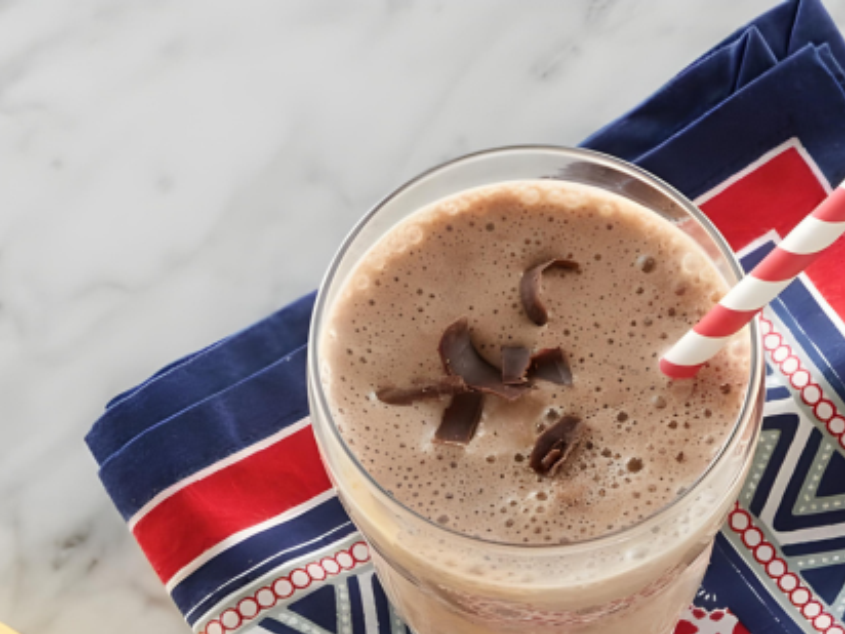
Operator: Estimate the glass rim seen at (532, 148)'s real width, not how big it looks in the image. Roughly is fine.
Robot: 8 cm
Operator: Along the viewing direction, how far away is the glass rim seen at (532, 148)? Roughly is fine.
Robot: 37 cm
